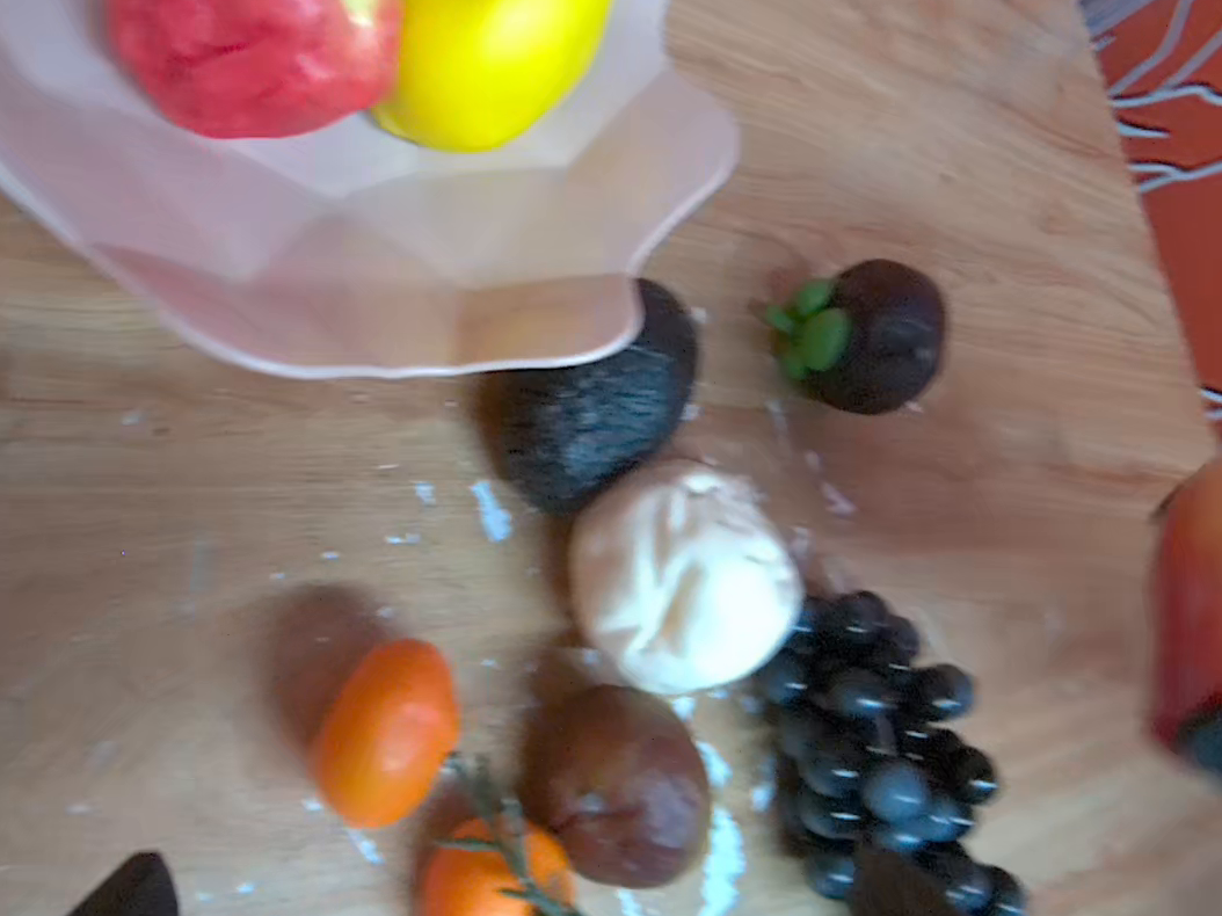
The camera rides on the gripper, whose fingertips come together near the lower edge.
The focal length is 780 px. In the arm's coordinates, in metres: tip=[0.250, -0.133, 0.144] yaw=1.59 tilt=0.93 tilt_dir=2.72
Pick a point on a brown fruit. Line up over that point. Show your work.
Brown fruit: at (611, 758)
Where the gripper would land: (251, 815)
Offset right in the image ≈ 0.083 m
Offset up in the image ≈ 0.012 m
Image right, in the arm's axes = (cos(yaw), sin(yaw)) = (cos(1.59), sin(1.59)) = (-0.019, 1.000)
Image up, in the arm's axes = (-sin(yaw), cos(yaw)) = (-1.000, -0.019)
Move = offset right × image right + offset up × image up = 0.083 × (-0.019, 1.000) + 0.012 × (-1.000, -0.019) = (-0.014, 0.083) m
Goal = tip + move = (0.250, -0.133) + (-0.014, 0.083) = (0.236, -0.050) m
Length of the move = √((-0.014)² + 0.083²) = 0.084 m
Lined up before moving (within 0.02 m)? 0.084 ≥ 0.02, so no
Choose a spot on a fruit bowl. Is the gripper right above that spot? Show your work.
Fruit bowl: at (341, 252)
Where the gripper would land: (251, 815)
Offset right in the image ≈ 0.007 m
Offset up in the image ≈ 0.150 m
Image right, in the arm's axes = (cos(yaw), sin(yaw)) = (cos(1.59), sin(1.59)) = (-0.019, 1.000)
Image up, in the arm's axes = (-sin(yaw), cos(yaw)) = (-1.000, -0.019)
Move = offset right × image right + offset up × image up = 0.007 × (-0.019, 1.000) + 0.150 × (-1.000, -0.019) = (-0.150, 0.004) m
Goal = tip + move = (0.250, -0.133) + (-0.150, 0.004) = (0.100, -0.129) m
Length of the move = √((-0.150)² + 0.004²) = 0.150 m
Lined up (within 0.02 m)? 0.150 ≥ 0.02, so no
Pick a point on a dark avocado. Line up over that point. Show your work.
Dark avocado: at (596, 416)
Where the gripper would land: (251, 815)
Offset right in the image ≈ 0.081 m
Offset up in the image ≈ 0.103 m
Image right, in the arm's axes = (cos(yaw), sin(yaw)) = (cos(1.59), sin(1.59)) = (-0.019, 1.000)
Image up, in the arm's axes = (-sin(yaw), cos(yaw)) = (-1.000, -0.019)
Move = offset right × image right + offset up × image up = 0.081 × (-0.019, 1.000) + 0.103 × (-1.000, -0.019) = (-0.105, 0.079) m
Goal = tip + move = (0.250, -0.133) + (-0.105, 0.079) = (0.145, -0.054) m
Length of the move = √((-0.105)² + 0.079²) = 0.131 m
Lined up before moving (within 0.02 m)? 0.131 ≥ 0.02, so no
